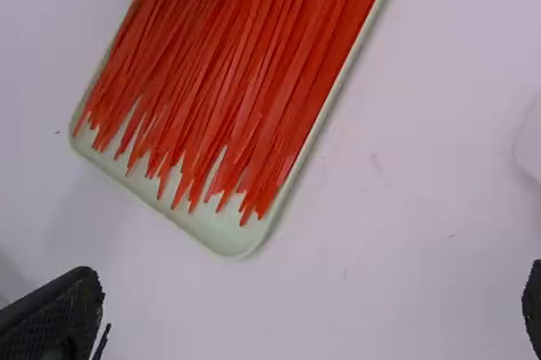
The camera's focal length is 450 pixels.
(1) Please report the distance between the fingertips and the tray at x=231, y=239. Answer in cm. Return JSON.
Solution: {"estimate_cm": 27.8}
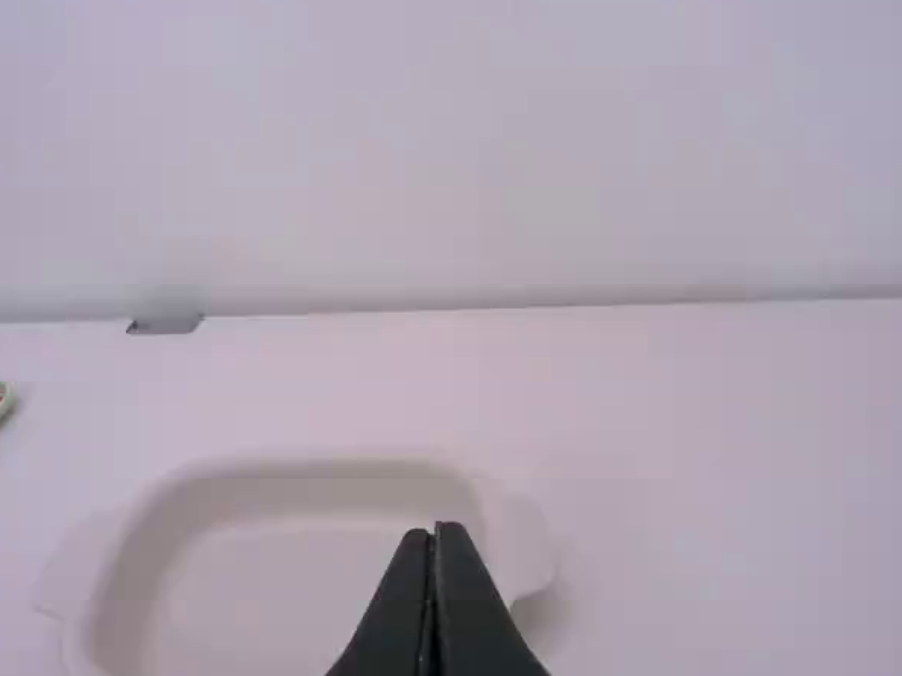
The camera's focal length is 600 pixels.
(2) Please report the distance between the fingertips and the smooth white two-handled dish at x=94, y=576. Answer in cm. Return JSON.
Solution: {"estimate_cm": 24.6}
